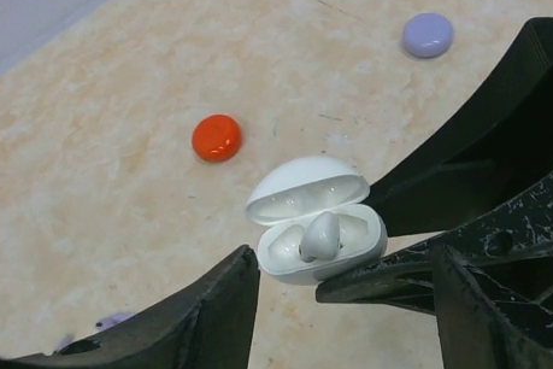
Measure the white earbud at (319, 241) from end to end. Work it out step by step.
Real span ~ 1.6 cm
Edges: (319, 215), (319, 258)
Span in pixels = 258 - 215 = 43 px
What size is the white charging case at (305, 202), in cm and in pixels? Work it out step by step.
Real span ~ 4.4 cm
Edges: (290, 162), (333, 275)
Span in pixels = sqrt((333 - 290)**2 + (275 - 162)**2) = 121 px
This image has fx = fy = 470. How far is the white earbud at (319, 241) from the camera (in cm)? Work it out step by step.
Depth = focal length * real span / span in pixels = 470 * 1.6 / 43 = 17.5 cm
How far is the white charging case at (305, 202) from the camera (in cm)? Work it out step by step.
Depth = focal length * real span / span in pixels = 470 * 4.4 / 121 = 17.1 cm
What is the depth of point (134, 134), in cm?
49.6
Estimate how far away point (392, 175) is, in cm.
17.9
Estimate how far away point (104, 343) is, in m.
0.077
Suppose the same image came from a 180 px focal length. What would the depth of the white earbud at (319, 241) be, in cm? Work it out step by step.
Depth = focal length * real span / span in pixels = 180 * 1.6 / 43 = 6.7 cm
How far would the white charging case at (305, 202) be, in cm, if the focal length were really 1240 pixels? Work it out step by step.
Depth = focal length * real span / span in pixels = 1240 * 4.4 / 121 = 45.1 cm
